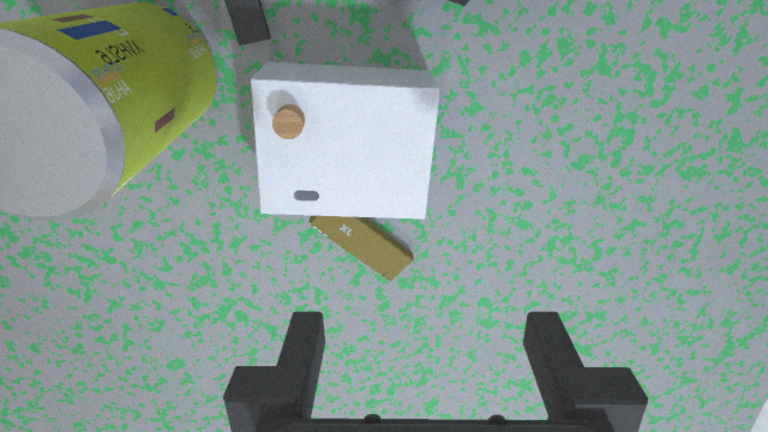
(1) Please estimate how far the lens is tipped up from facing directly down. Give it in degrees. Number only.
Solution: 28
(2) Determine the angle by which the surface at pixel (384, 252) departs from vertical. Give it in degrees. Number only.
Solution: 90
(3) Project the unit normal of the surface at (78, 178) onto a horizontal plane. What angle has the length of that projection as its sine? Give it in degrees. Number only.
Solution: 0
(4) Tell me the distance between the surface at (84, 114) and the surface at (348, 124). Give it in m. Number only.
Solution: 0.114
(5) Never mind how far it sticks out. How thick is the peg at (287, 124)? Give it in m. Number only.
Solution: 0.014
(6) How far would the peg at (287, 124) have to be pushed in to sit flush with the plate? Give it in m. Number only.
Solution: 0.010
